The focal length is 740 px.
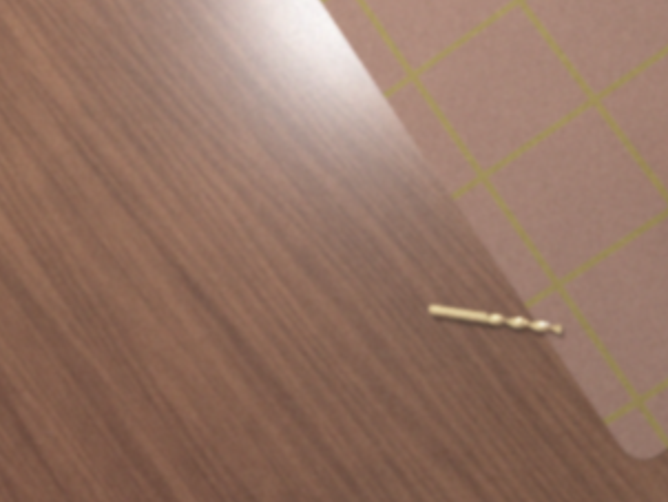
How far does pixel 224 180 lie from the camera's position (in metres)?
0.343

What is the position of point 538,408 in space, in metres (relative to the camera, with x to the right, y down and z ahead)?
(0.082, 0.063, 0.287)

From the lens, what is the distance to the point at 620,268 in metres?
0.285

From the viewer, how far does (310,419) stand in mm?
315

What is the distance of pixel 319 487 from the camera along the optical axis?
0.309m

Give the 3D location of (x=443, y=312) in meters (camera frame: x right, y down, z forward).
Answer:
(0.045, 0.026, 0.300)

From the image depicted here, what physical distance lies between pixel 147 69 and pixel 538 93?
0.603 feet

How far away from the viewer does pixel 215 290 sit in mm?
336

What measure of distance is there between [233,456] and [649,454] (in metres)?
0.173

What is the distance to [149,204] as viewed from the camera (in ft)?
1.157

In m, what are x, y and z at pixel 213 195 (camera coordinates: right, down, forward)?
(-0.054, -0.025, 0.344)

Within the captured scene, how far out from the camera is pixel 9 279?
0.369m

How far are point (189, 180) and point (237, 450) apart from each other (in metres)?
0.124

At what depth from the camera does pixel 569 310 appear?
288mm

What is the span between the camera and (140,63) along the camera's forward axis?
14.37 inches
